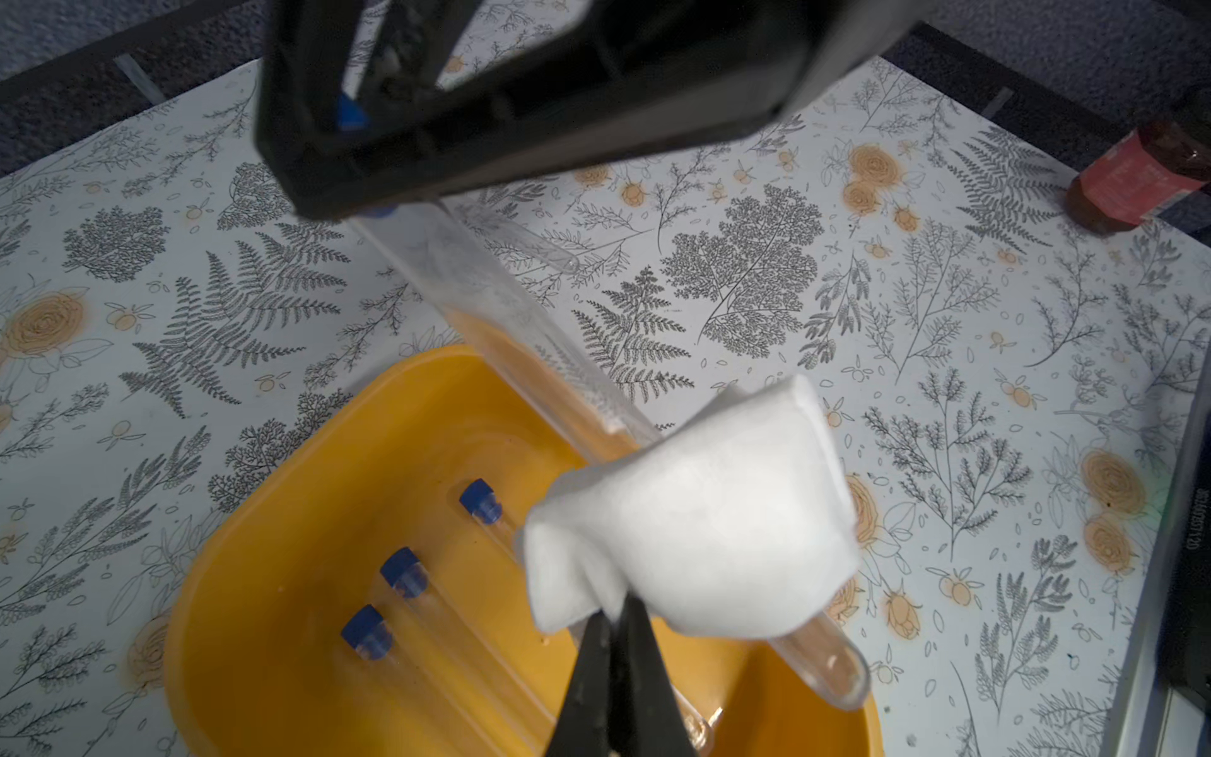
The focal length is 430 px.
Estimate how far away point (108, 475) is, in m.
0.23
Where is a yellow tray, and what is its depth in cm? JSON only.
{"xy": [267, 687], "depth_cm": 16.4}
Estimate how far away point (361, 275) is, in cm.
28.3
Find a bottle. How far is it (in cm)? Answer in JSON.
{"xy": [1112, 180], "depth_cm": 32.2}
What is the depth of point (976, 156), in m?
0.38
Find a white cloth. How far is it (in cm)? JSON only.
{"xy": [767, 529], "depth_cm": 7.6}
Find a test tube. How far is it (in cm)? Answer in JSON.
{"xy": [368, 634], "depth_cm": 19.2}
